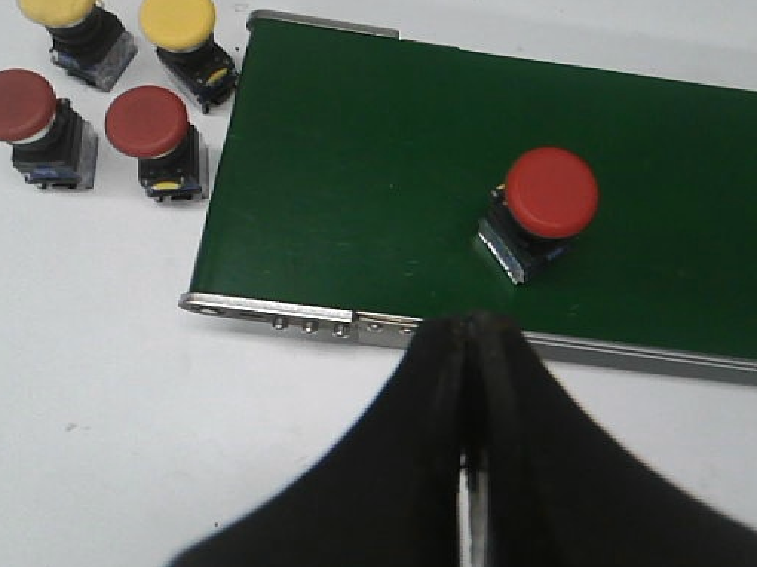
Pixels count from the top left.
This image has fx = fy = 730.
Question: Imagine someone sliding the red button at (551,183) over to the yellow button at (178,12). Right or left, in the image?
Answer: left

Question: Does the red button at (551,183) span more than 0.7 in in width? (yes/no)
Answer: yes

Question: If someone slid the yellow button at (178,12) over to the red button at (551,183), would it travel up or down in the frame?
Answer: down

